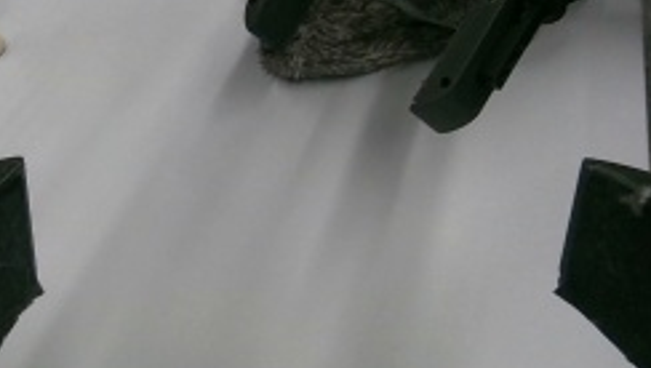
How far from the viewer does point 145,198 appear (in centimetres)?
22.5

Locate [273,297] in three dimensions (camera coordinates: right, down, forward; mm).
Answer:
(-19, 40, 208)

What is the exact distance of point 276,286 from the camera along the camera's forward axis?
21.0 cm

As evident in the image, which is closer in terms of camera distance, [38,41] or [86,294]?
[86,294]

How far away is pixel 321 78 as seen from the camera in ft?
0.878

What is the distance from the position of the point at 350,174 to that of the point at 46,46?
16.1 cm

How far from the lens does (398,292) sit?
213 mm

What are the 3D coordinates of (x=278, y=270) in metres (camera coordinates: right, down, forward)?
(-0.018, 0.031, 0.214)

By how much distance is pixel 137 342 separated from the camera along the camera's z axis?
0.636 feet

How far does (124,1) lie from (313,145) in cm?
13.5

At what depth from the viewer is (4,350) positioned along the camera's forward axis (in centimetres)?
18.7

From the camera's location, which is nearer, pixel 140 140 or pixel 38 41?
pixel 140 140

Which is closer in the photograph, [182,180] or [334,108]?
[182,180]

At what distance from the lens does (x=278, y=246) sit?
21.9cm

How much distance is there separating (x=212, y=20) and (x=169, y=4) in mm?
27

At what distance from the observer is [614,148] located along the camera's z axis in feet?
0.846

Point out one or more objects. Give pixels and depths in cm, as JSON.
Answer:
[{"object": "grey knitted cloth", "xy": [361, 9], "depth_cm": 25.9}]

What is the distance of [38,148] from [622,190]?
8.61 inches
